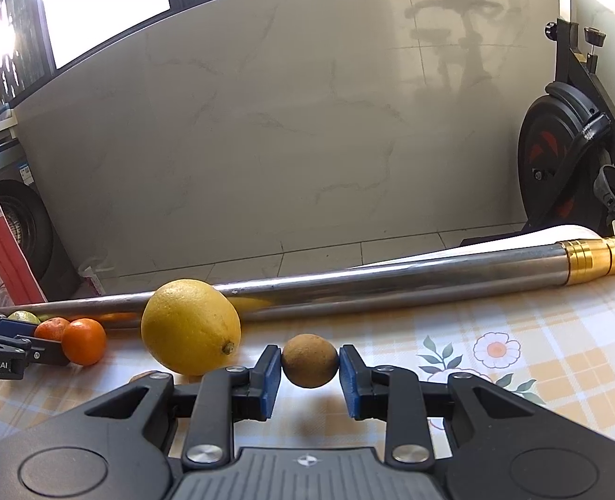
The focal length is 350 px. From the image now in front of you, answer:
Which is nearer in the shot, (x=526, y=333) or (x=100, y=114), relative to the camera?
(x=526, y=333)

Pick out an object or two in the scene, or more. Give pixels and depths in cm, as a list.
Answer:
- small brown fruit [310,361]: 12.1 cm
- big lemon [191,326]: 16.5 cm

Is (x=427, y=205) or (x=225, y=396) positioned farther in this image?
(x=427, y=205)

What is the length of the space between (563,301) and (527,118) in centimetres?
92.4

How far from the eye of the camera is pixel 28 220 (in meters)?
1.10

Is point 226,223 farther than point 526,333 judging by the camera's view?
Yes

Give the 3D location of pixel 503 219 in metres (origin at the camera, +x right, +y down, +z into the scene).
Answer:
(0.714, -0.118, 1.133)

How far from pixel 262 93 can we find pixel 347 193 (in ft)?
1.41

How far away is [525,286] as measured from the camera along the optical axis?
0.598 feet

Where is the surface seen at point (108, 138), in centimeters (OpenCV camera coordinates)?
(-73.1, -42.0, 109.7)

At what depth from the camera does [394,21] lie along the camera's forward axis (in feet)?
2.85

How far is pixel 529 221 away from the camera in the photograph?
894mm

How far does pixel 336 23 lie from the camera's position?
89.1 cm

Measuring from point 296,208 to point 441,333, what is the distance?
103.5cm

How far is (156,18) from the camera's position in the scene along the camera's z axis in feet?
3.25

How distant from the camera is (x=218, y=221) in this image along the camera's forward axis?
4.048 feet

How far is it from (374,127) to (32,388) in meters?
1.06

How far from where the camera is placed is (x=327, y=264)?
115.5 centimetres
